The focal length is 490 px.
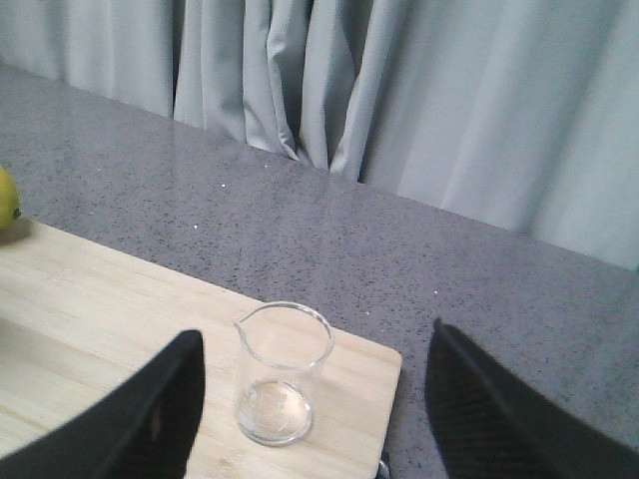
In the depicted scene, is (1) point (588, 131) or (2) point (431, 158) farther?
(2) point (431, 158)

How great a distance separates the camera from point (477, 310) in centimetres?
43.4

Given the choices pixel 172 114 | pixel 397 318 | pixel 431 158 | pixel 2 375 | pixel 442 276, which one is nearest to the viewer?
pixel 2 375

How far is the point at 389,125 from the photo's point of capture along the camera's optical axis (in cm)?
62.2

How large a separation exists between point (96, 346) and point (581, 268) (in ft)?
1.596

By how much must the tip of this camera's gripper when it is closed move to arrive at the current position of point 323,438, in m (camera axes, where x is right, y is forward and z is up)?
(0.000, 0.151, -0.083)

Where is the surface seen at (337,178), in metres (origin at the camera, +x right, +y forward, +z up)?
(0.020, 0.635, 0.066)

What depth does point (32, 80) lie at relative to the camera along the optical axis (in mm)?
732

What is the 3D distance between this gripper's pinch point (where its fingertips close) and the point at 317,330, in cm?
15.1

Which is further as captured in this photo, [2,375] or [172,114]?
[172,114]

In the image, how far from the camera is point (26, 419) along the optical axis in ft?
0.805

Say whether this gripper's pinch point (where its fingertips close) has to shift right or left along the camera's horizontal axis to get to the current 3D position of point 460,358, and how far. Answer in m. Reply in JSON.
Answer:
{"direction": "right", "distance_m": 0.026}

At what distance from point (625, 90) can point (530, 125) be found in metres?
0.095

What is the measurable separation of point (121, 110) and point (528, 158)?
1.780ft

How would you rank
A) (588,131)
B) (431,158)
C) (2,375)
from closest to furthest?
(2,375), (588,131), (431,158)

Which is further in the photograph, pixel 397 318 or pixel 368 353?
pixel 397 318

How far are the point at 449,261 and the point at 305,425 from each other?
27.7cm

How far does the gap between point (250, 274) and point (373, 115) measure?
0.964 feet

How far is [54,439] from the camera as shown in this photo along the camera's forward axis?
0.070 meters

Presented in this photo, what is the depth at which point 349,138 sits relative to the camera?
2.001 feet

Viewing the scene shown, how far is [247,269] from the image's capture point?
421 millimetres

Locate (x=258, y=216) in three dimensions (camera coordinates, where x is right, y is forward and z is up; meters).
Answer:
(-0.067, 0.507, 0.013)

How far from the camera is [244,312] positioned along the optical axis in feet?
1.130

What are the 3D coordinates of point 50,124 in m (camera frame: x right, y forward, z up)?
(-0.336, 0.608, 0.128)

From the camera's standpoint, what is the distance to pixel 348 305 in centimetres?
40.5

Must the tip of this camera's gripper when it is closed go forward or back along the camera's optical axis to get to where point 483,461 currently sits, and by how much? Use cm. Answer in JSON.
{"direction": "back", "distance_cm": 3.4}
